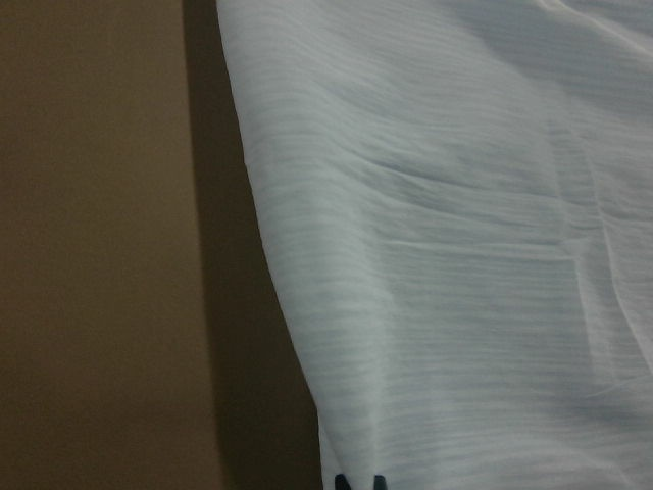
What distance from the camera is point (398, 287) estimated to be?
0.202 meters

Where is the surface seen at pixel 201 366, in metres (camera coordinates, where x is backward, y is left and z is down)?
(-0.177, 0.047, 0.045)

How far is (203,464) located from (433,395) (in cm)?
9.4

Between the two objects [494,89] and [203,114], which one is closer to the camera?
[203,114]

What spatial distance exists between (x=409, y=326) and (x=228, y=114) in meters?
0.118

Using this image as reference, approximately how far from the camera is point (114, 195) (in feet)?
0.598

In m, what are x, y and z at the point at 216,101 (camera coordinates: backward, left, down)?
(-0.202, 0.047, -0.062)

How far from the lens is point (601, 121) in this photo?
261 millimetres

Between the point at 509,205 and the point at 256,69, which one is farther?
the point at 509,205

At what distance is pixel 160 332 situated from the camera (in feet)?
0.578

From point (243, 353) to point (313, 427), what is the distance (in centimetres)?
4.0

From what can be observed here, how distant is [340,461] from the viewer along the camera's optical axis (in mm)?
155

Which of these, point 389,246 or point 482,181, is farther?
point 482,181

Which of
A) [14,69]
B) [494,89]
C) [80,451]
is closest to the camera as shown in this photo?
[80,451]

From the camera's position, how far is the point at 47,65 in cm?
18.5

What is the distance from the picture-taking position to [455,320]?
0.681 feet

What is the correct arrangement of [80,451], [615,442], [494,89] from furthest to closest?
[494,89]
[615,442]
[80,451]

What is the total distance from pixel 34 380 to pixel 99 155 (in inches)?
3.34

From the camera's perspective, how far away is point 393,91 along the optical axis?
0.222 meters

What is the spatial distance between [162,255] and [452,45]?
0.175 m

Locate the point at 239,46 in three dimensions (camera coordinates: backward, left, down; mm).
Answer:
(-191, 35, -81)

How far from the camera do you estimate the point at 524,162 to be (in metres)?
0.238

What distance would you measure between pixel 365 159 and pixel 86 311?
4.93 inches
